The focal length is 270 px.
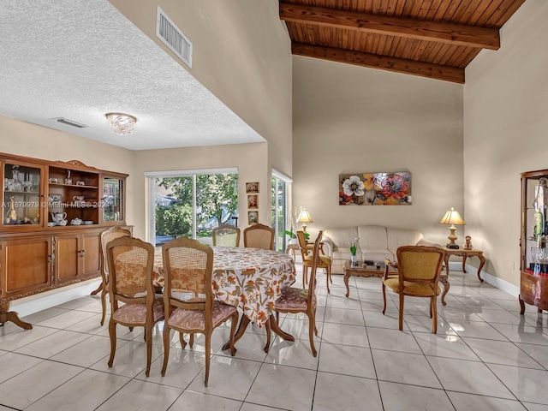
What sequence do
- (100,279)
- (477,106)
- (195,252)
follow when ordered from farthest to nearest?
(477,106)
(100,279)
(195,252)

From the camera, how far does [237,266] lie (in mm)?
2346

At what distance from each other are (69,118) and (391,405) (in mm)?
4268

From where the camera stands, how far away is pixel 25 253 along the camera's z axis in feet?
10.0

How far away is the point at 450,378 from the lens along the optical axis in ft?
6.67

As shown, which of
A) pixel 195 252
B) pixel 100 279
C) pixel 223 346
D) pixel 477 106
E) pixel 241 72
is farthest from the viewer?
pixel 477 106

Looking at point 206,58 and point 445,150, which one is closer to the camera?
point 206,58

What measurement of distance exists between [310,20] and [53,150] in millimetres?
4546

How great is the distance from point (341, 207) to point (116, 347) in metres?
4.92

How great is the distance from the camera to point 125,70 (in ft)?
7.11

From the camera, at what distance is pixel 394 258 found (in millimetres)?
5000

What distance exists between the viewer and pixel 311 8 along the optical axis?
4691 millimetres

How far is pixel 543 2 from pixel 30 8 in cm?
533

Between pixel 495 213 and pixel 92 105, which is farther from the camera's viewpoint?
pixel 495 213

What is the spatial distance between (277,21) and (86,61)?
387cm

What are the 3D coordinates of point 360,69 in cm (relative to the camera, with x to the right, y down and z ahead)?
(195, -308, 612)

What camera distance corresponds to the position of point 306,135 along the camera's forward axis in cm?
639

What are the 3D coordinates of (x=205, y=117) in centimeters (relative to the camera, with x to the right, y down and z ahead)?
(-83, -106, 326)

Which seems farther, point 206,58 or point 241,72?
point 241,72

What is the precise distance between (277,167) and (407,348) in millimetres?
3518

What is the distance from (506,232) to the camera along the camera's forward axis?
4.15 metres

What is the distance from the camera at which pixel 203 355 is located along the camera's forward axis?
235cm

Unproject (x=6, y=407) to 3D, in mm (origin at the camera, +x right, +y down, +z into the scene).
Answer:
(-1739, 1310, 1756)
